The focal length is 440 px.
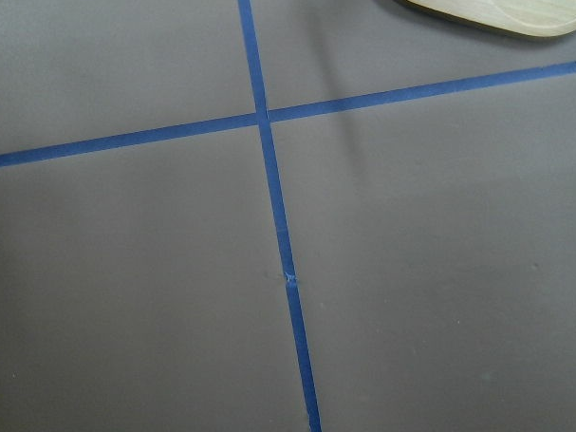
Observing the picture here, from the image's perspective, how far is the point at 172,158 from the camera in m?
0.36

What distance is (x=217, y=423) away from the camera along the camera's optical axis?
1.200 ft

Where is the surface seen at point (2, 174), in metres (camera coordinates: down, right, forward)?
(-0.033, -0.228, 0.354)

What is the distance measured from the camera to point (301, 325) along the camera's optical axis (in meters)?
0.36

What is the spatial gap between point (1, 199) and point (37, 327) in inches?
4.19

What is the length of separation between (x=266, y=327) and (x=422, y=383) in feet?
0.46

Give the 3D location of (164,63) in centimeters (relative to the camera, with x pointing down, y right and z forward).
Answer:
(-12.2, -9.8, 35.3)

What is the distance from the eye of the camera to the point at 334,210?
0.36m

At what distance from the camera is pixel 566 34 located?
35.9 centimetres

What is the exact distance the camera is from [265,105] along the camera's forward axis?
35.6 centimetres

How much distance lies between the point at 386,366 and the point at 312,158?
0.603ft

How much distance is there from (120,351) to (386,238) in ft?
0.77

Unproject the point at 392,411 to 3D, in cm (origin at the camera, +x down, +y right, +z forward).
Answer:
(16.4, 8.7, 36.9)

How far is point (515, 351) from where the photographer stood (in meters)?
0.37

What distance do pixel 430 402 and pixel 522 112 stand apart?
25.3 centimetres

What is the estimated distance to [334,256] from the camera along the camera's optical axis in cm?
36.3

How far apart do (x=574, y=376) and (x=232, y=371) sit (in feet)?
0.95

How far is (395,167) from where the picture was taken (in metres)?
0.36
